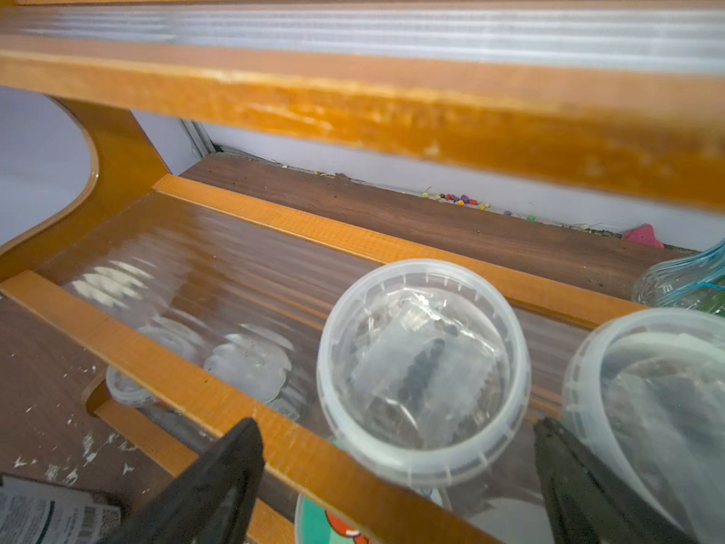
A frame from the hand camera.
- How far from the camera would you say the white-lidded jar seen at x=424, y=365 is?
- About 3.8 inches.
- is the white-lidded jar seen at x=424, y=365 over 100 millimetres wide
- No.
